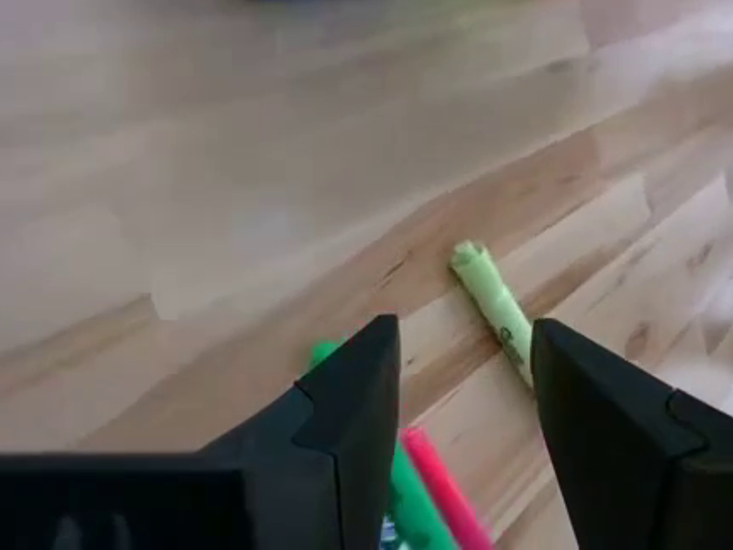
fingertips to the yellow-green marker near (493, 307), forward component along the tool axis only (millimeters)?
146 mm
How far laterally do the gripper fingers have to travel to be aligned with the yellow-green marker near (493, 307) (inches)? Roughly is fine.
right by 1 in
